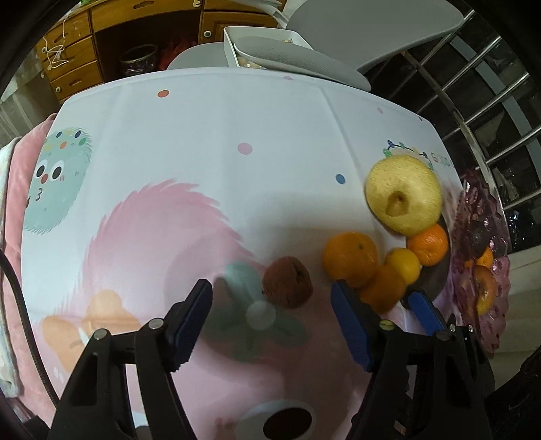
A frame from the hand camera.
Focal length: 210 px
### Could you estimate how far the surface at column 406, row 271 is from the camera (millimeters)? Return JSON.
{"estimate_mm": 146}

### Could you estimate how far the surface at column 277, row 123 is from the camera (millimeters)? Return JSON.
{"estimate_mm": 182}

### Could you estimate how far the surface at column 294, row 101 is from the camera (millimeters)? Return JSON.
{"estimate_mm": 198}

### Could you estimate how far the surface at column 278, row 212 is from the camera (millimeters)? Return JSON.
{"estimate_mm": 157}

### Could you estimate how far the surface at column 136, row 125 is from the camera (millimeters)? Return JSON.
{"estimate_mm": 145}

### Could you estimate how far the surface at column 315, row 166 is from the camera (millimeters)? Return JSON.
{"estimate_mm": 179}

